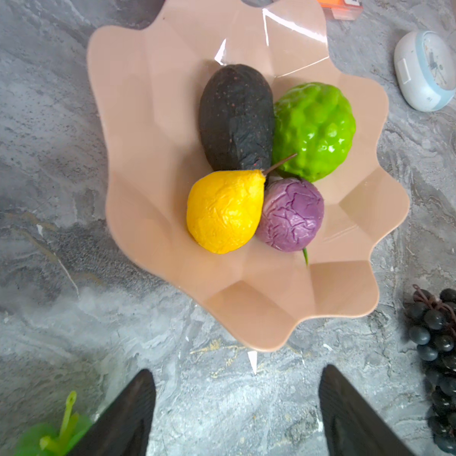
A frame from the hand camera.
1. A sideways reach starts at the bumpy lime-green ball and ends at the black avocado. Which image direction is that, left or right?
left
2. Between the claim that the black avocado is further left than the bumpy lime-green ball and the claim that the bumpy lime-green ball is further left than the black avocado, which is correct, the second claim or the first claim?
the first claim
